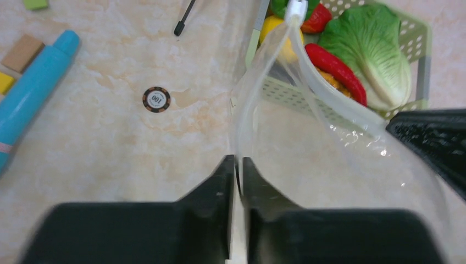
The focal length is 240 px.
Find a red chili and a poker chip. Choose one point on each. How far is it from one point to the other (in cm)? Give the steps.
Red chili: pixel (324, 60), depth ~ 37.4 cm
Poker chip: pixel (156, 97), depth ~ 35.2 cm
Gap across the image ~ 26.6 cm
Depth gap = 37.4 - 35.2 = 2.2 cm
Distance = sqrt(gap across the image**2 + depth gap**2) = sqrt(26.6**2 + 2.2**2) = 26.7 cm
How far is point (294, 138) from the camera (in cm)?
39.6
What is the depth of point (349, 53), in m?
0.376
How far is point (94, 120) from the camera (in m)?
0.327
